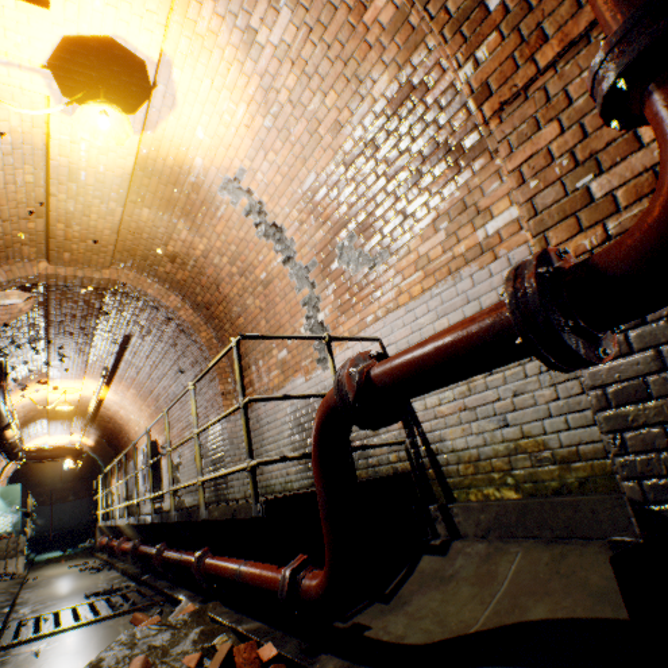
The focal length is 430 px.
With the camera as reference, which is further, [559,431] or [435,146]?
[435,146]

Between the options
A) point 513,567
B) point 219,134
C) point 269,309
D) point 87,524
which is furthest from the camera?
point 87,524

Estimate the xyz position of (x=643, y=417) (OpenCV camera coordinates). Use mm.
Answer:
(1200, 328, 1736)

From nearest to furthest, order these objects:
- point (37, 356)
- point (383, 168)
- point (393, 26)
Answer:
1. point (393, 26)
2. point (383, 168)
3. point (37, 356)

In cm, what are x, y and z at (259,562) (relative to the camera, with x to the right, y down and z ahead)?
(-57, 175, 324)

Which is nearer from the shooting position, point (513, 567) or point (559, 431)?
point (513, 567)

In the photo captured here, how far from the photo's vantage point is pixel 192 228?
5770 mm

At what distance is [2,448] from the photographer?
43.6 feet

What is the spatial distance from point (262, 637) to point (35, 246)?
5.82m

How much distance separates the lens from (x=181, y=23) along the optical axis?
11.8ft

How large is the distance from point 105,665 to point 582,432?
3.55 m

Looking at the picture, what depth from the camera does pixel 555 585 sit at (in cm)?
226

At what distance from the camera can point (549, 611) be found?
2.11 meters

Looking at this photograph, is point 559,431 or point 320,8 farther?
point 320,8

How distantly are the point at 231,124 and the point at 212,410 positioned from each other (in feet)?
17.3

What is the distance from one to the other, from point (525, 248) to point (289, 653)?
2.90m

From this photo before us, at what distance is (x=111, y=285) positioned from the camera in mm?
6880

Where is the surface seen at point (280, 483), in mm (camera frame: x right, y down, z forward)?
(-743, 2033, 5786)

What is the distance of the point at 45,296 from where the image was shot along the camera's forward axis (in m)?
7.25

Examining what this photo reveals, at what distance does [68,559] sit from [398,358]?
630 inches

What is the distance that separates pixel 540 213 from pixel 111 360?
10664 mm

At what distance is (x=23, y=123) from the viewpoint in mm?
4111

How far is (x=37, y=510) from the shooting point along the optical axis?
2339cm
